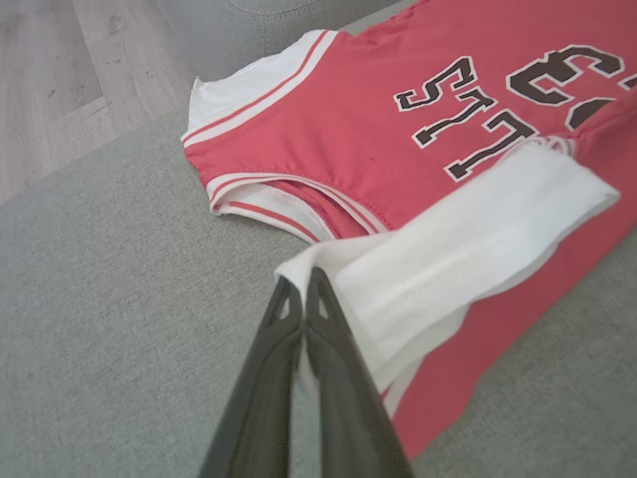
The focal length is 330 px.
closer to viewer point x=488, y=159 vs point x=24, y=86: point x=488, y=159
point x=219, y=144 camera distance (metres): 0.233
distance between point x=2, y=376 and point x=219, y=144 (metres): 0.204
